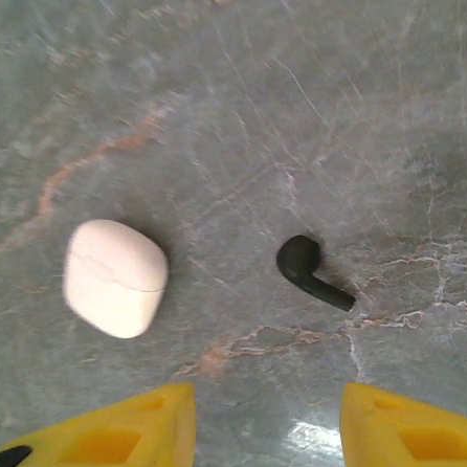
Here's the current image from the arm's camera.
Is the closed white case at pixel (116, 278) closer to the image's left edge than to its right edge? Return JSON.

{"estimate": "yes"}

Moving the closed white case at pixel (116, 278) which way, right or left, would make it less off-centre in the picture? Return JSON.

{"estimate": "right"}

